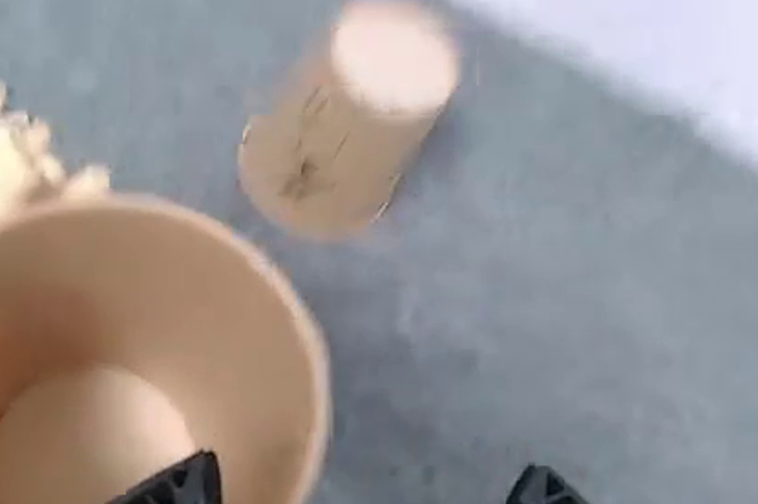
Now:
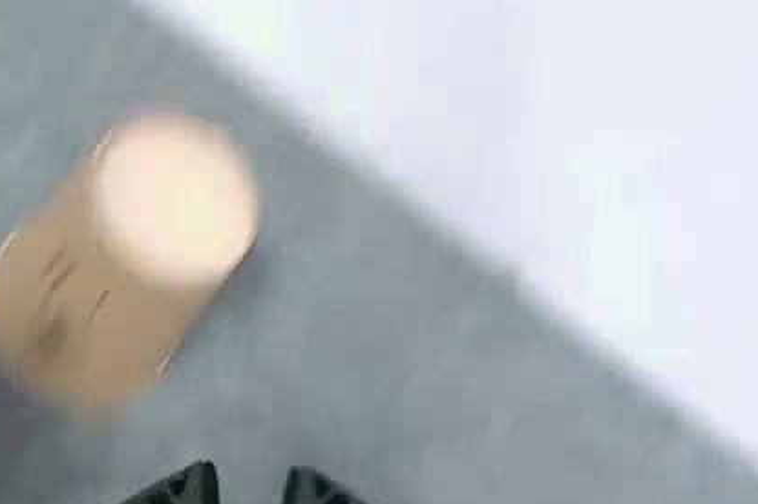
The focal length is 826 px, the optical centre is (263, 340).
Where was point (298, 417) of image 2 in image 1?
[502, 252]
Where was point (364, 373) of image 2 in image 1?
[560, 215]
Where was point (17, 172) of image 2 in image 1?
[256, 55]
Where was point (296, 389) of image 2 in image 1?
[499, 229]
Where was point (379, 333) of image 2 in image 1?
[572, 180]
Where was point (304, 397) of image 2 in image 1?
[506, 235]
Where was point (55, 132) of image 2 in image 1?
[283, 20]
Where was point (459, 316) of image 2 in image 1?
[650, 164]
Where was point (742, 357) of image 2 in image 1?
out of view
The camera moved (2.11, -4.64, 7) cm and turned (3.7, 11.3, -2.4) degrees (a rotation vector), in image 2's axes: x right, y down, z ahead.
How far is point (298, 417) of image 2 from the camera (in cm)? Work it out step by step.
Match in image 1: (502, 252)
Lens distortion: small
Without the rotation = (502, 252) rotated by (-3.7, -11.3, 2.4) degrees = (334, 314)
Disparity in y = 314 − 417 = -103 px
Pixels from centre = 314 − 340 = -26 px
Depth = (focal length × move down − pixels from centre × move ahead) ÷ disparity = (826 × (-4.64) − (-26) × 7) ÷ (-103) = (-3832.64 − (-182)) ÷ (-103) = -3650.64 ÷ (-103) = 35.4 cm
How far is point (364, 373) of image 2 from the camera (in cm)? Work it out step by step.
Match in image 1: (560, 215)
Lens distortion: small
Without the rotation = (560, 215) rotated by (-3.7, -11.3, 2.4) degrees = (388, 283)
Disparity in y = 283 − 373 = -90 px
Pixels from centre = 283 − 340 = -57 px
Depth = (focal length × move down − pixels from centre × move ahead) ÷ disparity = (826 × (-4.64) − (-57) × 7) ÷ (-90) = (-3832.64 − (-399)) ÷ (-90) = -3433.64 ÷ (-90) = 38.2 cm
